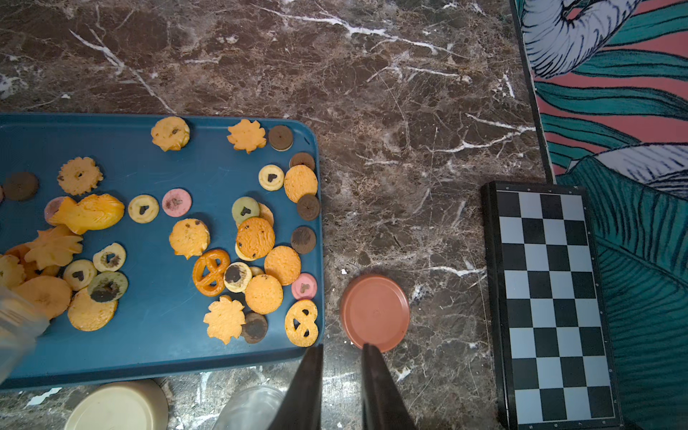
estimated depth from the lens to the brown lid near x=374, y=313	28.0 centimetres
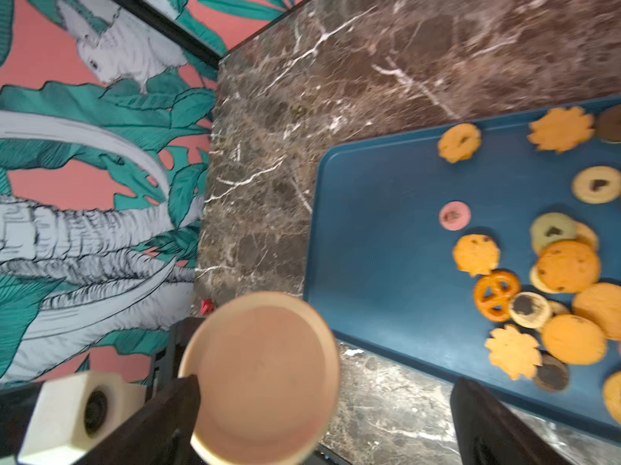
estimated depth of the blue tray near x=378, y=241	35.0 centimetres
